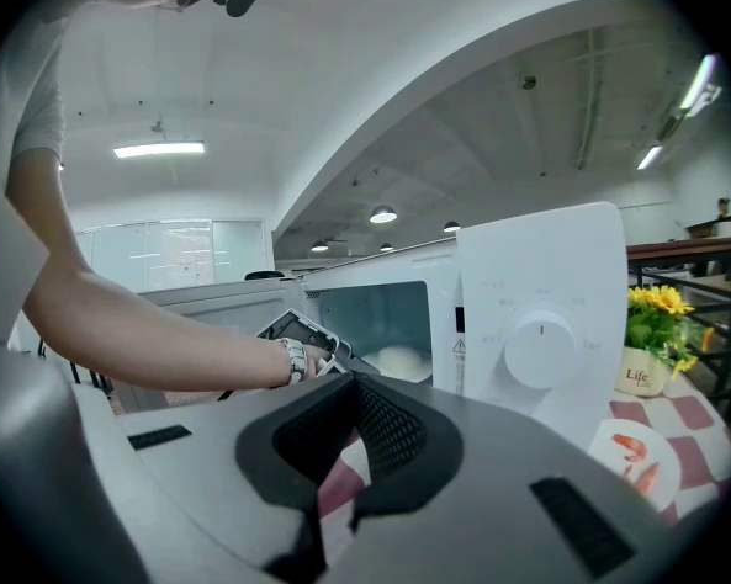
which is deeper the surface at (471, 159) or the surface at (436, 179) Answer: The surface at (436, 179).
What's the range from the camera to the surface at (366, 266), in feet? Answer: Approximately 0.7 feet.
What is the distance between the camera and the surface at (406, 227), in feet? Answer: Approximately 18.6 feet.
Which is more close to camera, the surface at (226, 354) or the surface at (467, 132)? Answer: The surface at (226, 354).
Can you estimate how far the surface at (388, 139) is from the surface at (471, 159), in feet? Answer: Approximately 5.9 feet.
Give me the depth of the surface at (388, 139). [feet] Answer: Approximately 8.0 feet.
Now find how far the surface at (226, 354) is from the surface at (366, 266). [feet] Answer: Approximately 0.6 feet.
